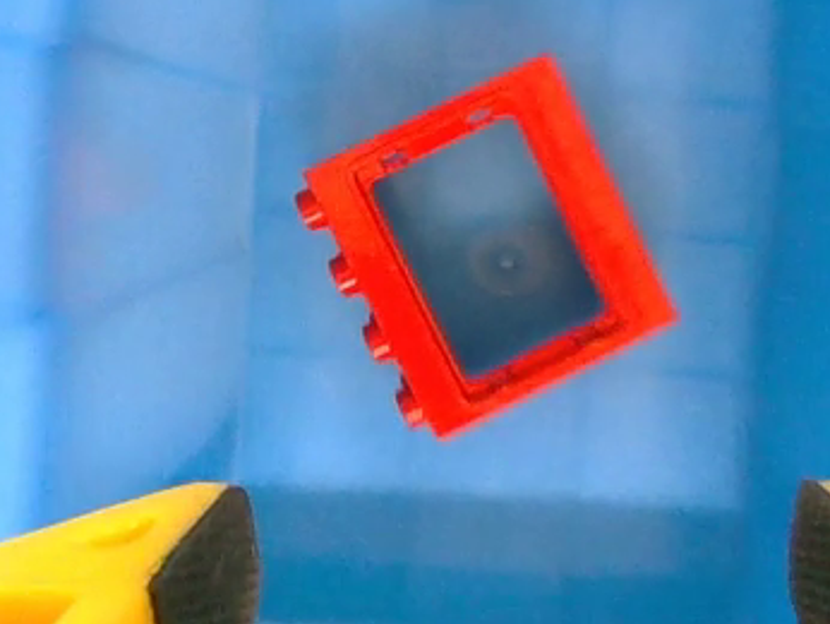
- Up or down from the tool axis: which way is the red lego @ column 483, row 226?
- Move down.
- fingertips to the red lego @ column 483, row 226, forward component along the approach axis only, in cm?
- Roughly 13.2 cm ahead of the tips.
